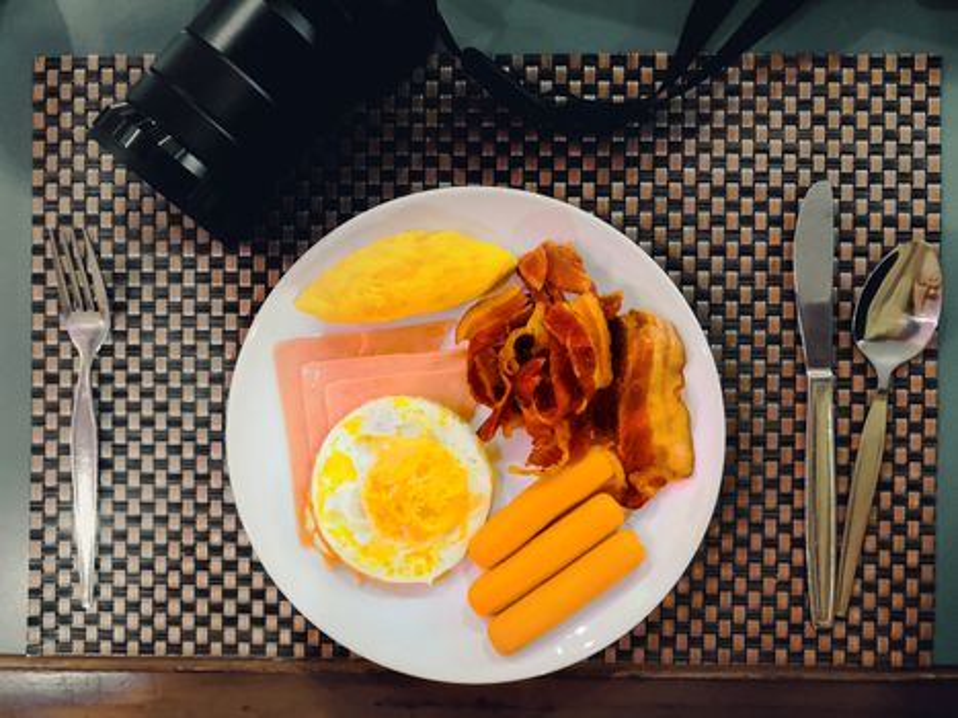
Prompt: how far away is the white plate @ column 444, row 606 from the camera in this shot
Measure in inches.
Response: About 33.1 inches.

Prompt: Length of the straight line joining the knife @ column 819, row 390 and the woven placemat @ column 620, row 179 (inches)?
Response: About 5.7 inches.

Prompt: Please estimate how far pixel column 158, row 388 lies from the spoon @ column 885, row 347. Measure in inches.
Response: About 14.3 inches.

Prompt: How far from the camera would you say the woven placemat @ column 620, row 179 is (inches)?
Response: About 33.6 inches.

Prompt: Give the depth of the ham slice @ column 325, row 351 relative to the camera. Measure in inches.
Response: About 33.0 inches.

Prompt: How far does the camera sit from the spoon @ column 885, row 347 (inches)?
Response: About 33.1 inches.

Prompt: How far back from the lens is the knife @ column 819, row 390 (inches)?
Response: About 33.0 inches.

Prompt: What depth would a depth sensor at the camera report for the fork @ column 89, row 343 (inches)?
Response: About 33.8 inches.

